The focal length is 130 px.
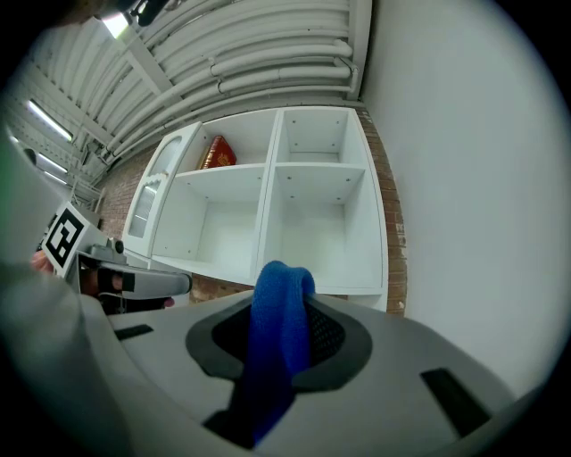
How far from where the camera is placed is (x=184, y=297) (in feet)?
1.619

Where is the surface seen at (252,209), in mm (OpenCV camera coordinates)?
(-152, -78, 612)

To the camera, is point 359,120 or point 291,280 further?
point 359,120

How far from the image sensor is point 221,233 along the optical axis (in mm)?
600

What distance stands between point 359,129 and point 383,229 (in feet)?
1.191

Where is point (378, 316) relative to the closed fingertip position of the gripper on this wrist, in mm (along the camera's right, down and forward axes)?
(60, -2, -48)

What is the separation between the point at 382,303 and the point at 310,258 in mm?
310

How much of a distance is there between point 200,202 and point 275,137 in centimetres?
46.1

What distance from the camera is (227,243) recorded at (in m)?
0.583

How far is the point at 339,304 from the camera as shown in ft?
0.248

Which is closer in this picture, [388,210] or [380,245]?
[380,245]

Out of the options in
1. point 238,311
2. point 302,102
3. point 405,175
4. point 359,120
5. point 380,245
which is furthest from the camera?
point 302,102

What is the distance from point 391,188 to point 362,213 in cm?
46.9

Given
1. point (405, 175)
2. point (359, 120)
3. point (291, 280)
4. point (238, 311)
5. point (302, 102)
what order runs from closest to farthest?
1. point (238, 311)
2. point (291, 280)
3. point (359, 120)
4. point (405, 175)
5. point (302, 102)

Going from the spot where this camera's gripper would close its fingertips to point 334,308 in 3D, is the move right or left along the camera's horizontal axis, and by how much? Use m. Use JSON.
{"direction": "right", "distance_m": 0.037}

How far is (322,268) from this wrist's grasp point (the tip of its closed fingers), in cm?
44.4

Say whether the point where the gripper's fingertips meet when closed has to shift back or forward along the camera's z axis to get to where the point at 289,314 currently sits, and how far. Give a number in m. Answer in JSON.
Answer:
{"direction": "back", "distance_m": 0.029}

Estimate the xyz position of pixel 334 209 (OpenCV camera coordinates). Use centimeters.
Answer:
(21.3, -7.3, 56.1)

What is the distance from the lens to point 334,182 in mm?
412

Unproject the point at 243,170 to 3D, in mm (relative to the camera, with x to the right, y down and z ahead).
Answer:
(-132, -174, 398)

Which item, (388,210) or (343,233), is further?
(388,210)

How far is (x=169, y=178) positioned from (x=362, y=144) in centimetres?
70.2

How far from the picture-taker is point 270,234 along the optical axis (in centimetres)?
35.8

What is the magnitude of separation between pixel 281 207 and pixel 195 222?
419 millimetres

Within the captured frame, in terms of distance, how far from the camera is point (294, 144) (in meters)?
0.617

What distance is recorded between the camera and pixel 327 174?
0.378 m

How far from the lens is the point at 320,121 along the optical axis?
47.9 centimetres
